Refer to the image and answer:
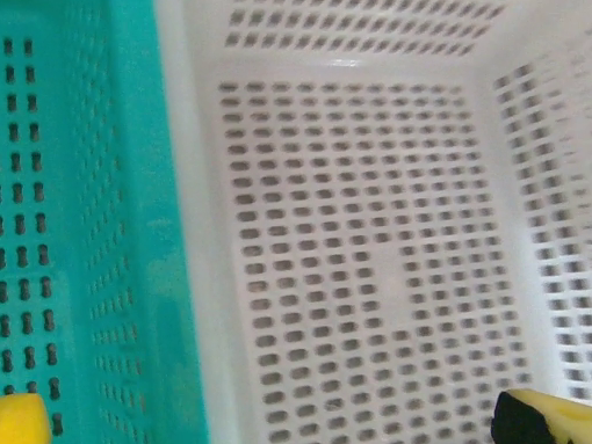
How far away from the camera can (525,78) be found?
28.3 centimetres

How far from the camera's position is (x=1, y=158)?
0.199 metres

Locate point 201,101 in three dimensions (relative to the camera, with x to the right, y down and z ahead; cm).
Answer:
(-5.1, -6.5, 24.7)

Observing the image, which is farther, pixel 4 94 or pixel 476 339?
pixel 476 339

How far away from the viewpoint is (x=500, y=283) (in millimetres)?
293

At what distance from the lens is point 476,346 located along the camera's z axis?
0.905ft

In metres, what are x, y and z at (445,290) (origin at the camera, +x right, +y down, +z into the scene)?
(0.088, 0.041, 0.277)

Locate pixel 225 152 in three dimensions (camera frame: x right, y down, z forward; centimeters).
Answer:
(-3.8, -3.7, 24.5)

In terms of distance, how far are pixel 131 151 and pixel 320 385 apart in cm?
16.4

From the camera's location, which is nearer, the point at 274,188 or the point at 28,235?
the point at 28,235

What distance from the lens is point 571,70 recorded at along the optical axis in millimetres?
264

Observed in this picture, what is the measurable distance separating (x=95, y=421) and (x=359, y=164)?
0.194 metres

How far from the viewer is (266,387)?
224mm

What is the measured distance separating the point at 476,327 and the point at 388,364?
65 mm

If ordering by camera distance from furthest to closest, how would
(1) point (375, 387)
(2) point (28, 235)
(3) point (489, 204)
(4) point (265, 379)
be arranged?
(3) point (489, 204) → (1) point (375, 387) → (4) point (265, 379) → (2) point (28, 235)

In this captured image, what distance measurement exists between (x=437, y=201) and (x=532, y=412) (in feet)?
0.730

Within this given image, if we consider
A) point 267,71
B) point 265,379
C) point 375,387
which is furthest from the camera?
point 267,71

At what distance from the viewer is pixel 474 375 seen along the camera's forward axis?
271 mm

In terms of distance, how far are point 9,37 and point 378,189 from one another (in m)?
0.209

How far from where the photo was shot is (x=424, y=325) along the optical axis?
26.6 centimetres

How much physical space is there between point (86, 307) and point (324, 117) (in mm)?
167

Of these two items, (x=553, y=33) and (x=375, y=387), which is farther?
(x=553, y=33)

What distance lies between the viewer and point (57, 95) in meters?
0.215
